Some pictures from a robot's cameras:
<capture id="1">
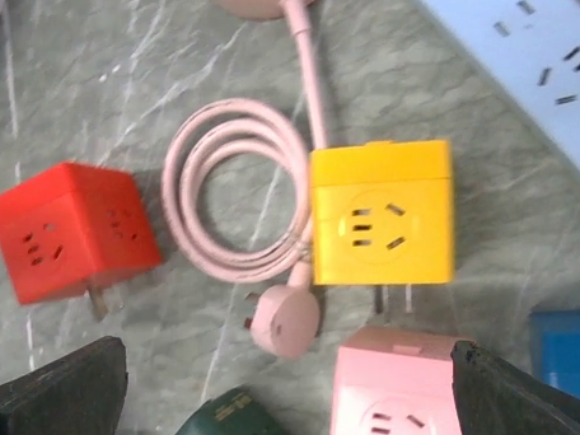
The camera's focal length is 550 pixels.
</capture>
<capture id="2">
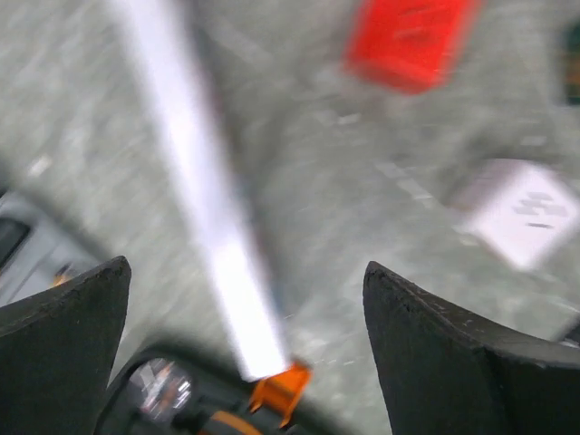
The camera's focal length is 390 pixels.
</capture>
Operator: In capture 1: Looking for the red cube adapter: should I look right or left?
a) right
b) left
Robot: b
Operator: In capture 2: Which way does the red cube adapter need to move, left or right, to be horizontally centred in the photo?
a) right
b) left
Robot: b
